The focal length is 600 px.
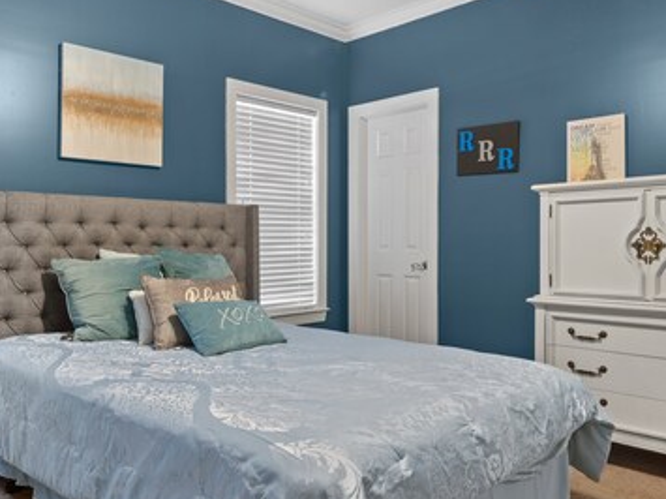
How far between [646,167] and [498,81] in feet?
3.58

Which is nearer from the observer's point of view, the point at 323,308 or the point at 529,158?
the point at 529,158

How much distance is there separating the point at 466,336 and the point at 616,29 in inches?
82.7

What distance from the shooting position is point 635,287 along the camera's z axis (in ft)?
10.1

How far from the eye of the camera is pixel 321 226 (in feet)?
15.4

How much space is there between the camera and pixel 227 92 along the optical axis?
4.00 meters

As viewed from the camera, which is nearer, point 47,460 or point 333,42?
point 47,460

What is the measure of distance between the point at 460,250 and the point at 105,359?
2661mm

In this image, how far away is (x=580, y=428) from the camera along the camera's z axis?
2.36m

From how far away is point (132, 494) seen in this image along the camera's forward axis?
1599mm

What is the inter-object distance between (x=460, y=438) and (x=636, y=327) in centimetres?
179

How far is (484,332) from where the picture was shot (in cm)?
411

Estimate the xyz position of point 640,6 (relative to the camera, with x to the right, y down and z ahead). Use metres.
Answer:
(1.70, -1.36, 3.44)

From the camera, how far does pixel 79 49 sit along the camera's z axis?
3.17 m

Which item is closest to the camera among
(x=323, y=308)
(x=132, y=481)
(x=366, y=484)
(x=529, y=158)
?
(x=366, y=484)

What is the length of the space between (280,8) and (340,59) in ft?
2.43

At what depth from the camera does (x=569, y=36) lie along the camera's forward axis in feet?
12.2

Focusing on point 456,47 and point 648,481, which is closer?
point 648,481

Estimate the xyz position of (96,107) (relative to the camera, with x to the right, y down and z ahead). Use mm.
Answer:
(-1345, -805, 3256)

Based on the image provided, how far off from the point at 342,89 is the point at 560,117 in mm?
1769

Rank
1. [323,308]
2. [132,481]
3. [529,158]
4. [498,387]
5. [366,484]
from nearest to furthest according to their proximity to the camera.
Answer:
[366,484], [132,481], [498,387], [529,158], [323,308]

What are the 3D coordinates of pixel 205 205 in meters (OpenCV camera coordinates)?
(-0.80, -0.28, 3.66)

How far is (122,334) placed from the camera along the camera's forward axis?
267cm
